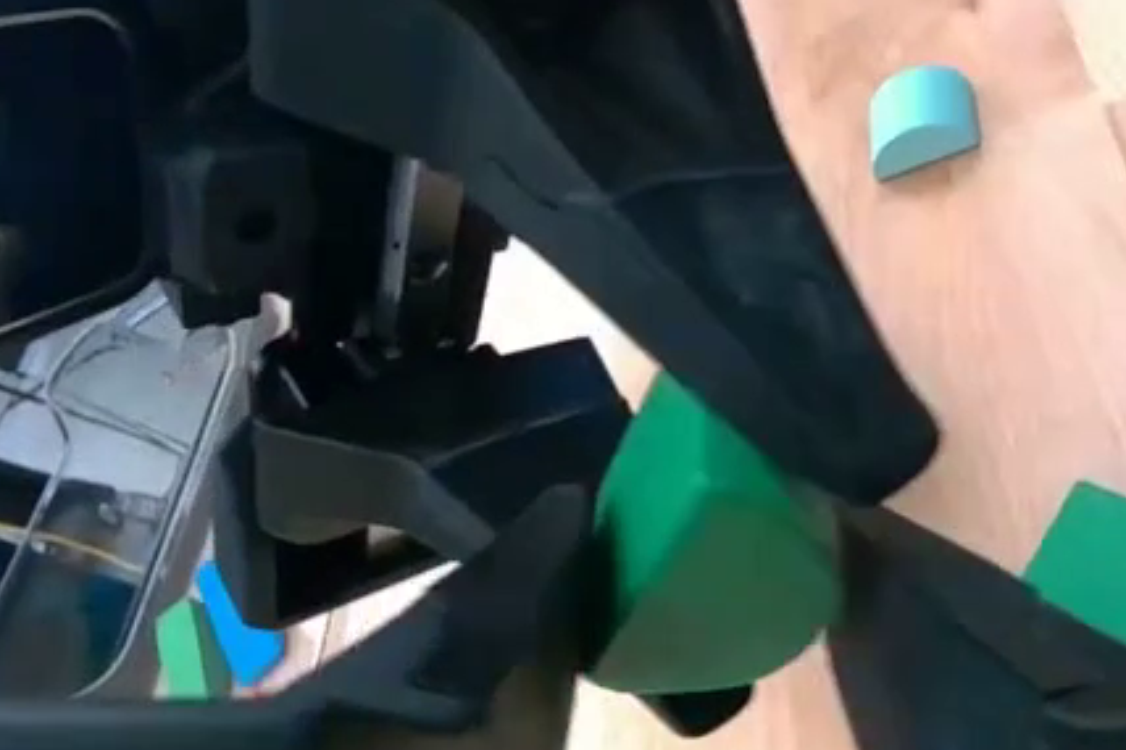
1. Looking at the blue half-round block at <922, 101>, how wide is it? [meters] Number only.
0.033
